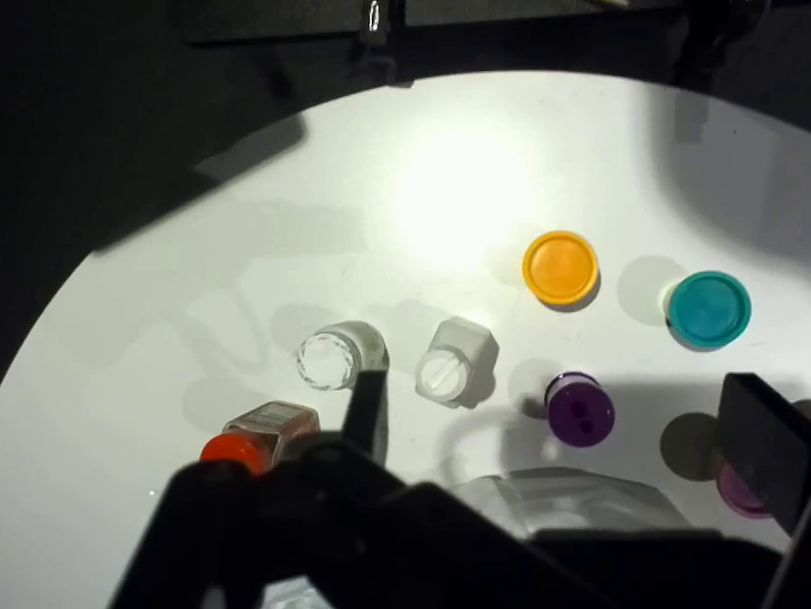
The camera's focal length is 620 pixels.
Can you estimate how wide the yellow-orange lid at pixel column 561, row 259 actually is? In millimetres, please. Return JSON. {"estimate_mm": 51}
